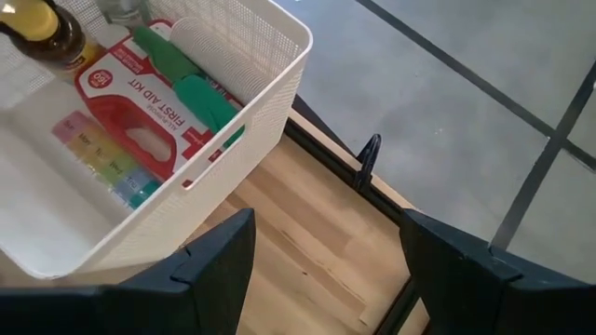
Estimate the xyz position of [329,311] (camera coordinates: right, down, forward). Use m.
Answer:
(0.032, 0.199, 0.413)

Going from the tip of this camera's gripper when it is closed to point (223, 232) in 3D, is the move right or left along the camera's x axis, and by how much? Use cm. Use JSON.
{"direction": "left", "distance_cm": 3.4}

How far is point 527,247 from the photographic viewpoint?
4.556 ft

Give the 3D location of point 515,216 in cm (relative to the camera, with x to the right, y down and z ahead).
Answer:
(100.0, 24.3, 143.5)

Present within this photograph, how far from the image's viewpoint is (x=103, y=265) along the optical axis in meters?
0.243

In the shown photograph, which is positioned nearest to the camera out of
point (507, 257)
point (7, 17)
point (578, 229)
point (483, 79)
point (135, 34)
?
point (507, 257)

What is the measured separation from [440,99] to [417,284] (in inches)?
67.68

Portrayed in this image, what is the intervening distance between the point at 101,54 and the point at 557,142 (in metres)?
2.027

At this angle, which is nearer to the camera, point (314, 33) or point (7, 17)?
point (7, 17)

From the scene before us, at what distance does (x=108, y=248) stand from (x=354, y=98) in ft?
4.755

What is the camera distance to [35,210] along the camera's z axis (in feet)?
1.346

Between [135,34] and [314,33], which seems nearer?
[135,34]

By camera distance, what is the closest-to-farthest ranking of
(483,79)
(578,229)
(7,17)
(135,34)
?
(7,17)
(135,34)
(578,229)
(483,79)

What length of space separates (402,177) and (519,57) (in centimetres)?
113.6

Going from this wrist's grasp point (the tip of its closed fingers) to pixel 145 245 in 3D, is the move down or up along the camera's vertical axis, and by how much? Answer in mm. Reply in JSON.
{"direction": "down", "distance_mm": 59}

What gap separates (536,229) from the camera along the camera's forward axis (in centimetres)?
142.6

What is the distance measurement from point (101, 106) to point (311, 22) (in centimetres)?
152.4

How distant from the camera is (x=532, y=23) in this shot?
190.9cm

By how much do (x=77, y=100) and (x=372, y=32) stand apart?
160.9 centimetres

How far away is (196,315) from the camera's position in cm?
6.0

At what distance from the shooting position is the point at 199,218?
15.56 inches

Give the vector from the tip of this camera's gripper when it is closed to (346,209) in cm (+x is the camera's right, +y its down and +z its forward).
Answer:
(5.2, 4.8, 35.0)

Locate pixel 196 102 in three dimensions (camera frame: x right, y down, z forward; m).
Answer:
(-0.139, -0.080, 0.383)

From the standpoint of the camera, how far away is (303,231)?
0.440 metres

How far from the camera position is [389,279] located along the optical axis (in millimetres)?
437

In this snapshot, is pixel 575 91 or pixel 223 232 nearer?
pixel 223 232

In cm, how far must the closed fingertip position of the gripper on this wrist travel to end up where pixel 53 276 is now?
20.7
